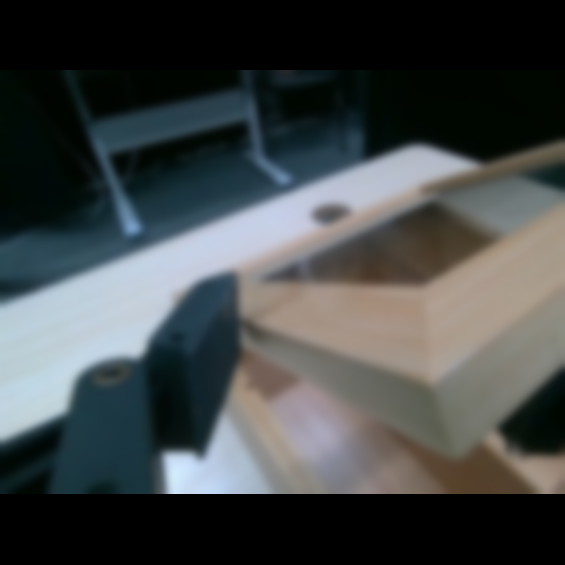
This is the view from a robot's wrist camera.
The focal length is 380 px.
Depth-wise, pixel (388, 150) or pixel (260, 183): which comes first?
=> pixel (388, 150)
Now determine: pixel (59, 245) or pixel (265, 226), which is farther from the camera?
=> pixel (59, 245)
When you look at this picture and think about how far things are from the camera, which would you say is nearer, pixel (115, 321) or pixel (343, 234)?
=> pixel (343, 234)
